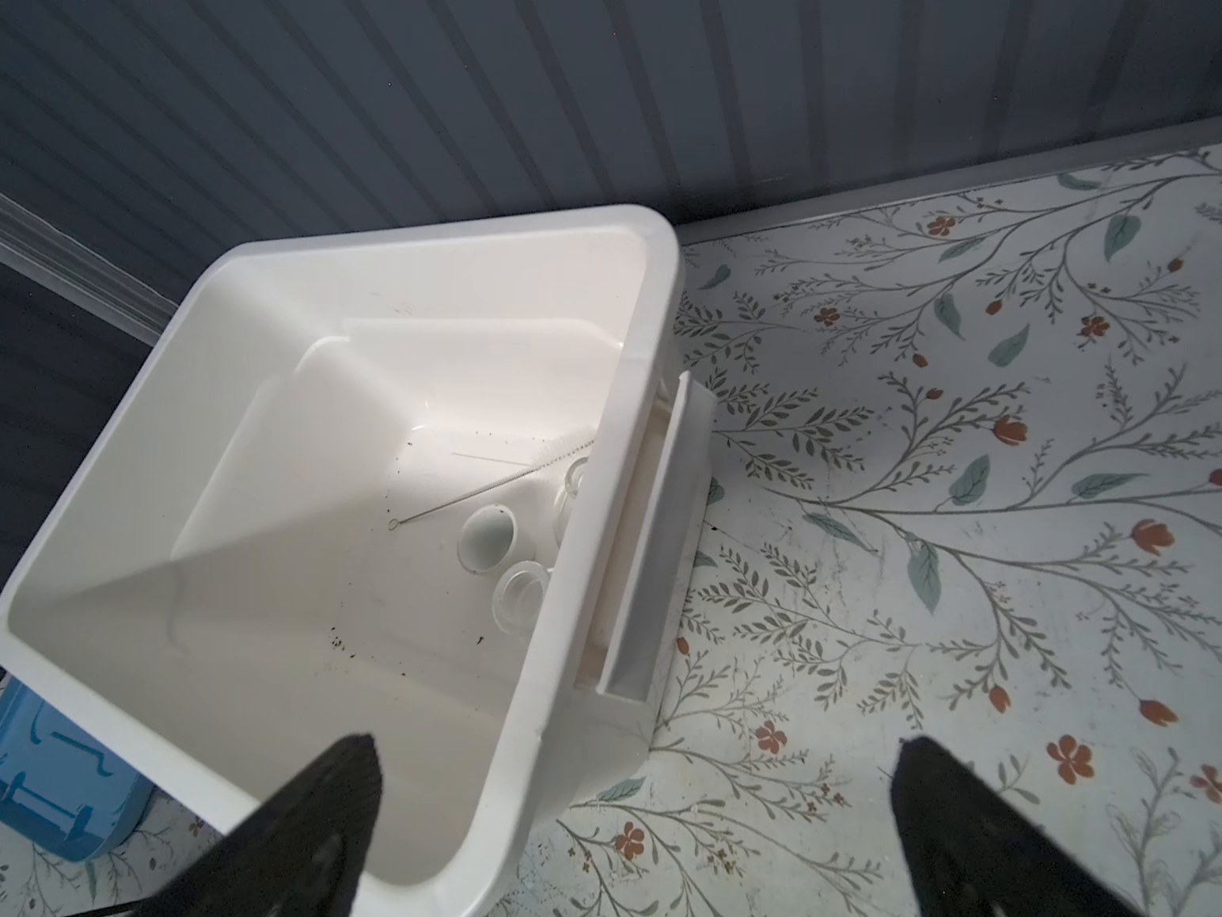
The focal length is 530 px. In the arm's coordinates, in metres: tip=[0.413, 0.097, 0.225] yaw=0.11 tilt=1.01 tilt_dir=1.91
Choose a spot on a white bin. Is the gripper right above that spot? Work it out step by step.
White bin: pixel (218, 611)
Where the gripper would land: (775, 770)
Offset right in the image: about -0.310 m
Offset up in the image: about 0.083 m
Image right, in the arm's axes = (cos(yaw), sin(yaw)) = (cos(0.11), sin(0.11)) = (0.994, 0.110)
Image up, in the arm's axes = (-sin(yaw), cos(yaw)) = (-0.110, 0.994)
Move = offset right * image right + offset up * image up = -0.310 * (0.994, 0.110) + 0.083 * (-0.110, 0.994) = (-0.317, 0.048) m
New position = tip + move = (0.413, 0.097) + (-0.317, 0.048) = (0.096, 0.145) m
Distance to move = sqrt((-0.317)^2 + 0.048^2) = 0.321 m
Lined up (within 0.02 m)? 0.321 >= 0.02, so no
